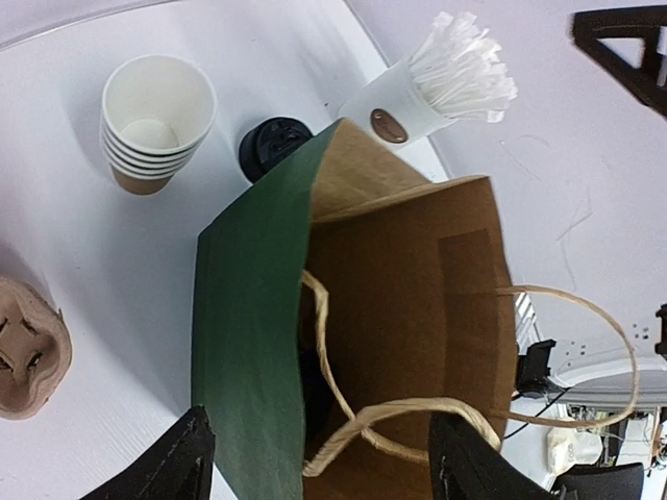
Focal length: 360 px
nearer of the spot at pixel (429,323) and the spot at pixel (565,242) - the spot at pixel (429,323)
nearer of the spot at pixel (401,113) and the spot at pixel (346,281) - the spot at pixel (346,281)
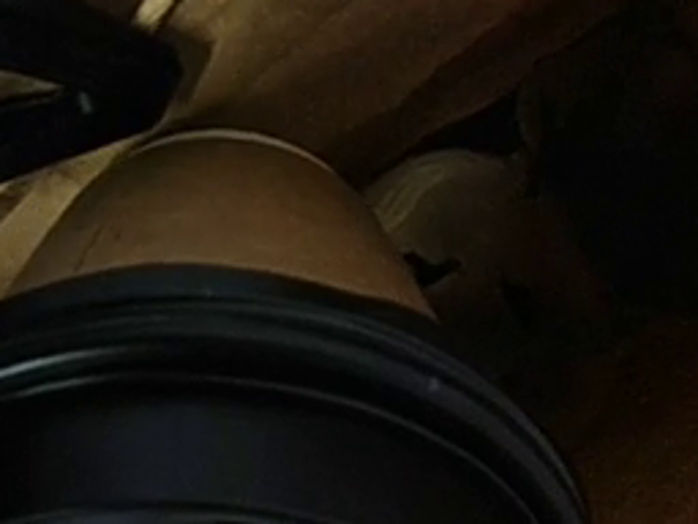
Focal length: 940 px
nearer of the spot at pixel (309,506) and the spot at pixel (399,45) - the spot at pixel (309,506)
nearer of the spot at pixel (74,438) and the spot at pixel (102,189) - the spot at pixel (74,438)
